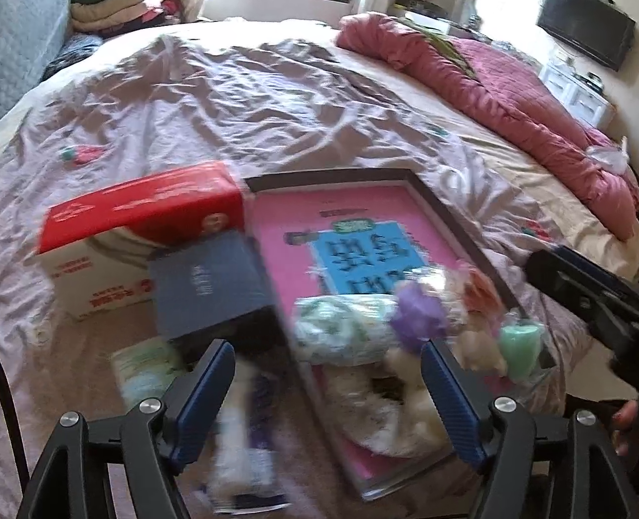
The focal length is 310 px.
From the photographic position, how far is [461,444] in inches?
2.73

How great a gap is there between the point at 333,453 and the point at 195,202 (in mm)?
200

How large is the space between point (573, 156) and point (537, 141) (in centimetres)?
11.5

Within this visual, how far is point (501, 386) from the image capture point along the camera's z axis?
0.222m

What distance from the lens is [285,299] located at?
0.832 feet

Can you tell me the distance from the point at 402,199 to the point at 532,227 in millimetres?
244

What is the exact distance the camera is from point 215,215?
0.714 ft

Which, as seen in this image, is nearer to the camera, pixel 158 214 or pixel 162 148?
pixel 158 214

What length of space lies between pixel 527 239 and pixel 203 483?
0.456 metres

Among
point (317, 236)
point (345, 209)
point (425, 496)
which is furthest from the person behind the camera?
point (345, 209)

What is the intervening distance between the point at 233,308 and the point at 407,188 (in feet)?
0.965

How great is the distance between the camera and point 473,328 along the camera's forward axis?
225 millimetres

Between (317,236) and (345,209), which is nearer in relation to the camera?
(317,236)

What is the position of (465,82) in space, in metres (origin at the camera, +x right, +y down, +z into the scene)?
(0.444, -0.548, 0.753)

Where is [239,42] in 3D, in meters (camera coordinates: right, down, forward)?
(-0.272, -0.725, 0.809)

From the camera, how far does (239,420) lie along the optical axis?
16.3cm

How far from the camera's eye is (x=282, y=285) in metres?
0.262

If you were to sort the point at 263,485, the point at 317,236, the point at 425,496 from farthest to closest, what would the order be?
the point at 317,236 → the point at 425,496 → the point at 263,485

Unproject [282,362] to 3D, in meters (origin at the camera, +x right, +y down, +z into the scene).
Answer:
(-0.028, 0.078, 0.222)

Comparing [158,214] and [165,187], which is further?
[165,187]

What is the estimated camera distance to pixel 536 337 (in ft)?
0.712

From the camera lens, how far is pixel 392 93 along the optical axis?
670mm

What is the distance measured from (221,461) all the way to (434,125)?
65.6 cm
